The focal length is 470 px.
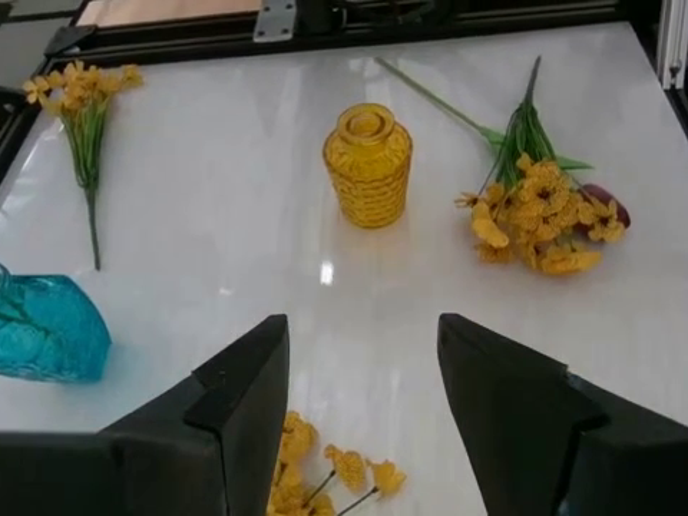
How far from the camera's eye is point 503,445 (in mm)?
78

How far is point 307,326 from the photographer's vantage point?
1.264 feet

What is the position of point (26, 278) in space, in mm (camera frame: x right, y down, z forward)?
(-227, 15, 318)

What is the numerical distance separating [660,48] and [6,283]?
628 millimetres

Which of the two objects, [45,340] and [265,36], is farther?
[265,36]

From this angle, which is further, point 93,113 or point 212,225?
point 93,113

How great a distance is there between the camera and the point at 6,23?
2510 mm

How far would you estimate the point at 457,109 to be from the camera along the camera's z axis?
1.646 feet

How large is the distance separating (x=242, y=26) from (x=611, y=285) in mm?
536

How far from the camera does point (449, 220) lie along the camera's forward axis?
42.7cm

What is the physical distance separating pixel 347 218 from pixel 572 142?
0.761ft

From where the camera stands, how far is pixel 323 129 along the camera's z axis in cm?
50.6

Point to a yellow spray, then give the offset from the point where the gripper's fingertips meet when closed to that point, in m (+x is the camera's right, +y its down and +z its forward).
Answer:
[349,469], offset (-0.001, 0.118, 0.193)

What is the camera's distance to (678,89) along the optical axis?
486mm

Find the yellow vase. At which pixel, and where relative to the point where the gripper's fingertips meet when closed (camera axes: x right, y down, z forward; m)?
(369,164), offset (0.014, -0.092, 0.249)

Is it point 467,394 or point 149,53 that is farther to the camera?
point 149,53

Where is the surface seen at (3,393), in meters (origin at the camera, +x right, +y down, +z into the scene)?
(-0.291, 0.116, 0.378)

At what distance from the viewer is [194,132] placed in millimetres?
528

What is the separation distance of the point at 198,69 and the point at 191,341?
380 mm
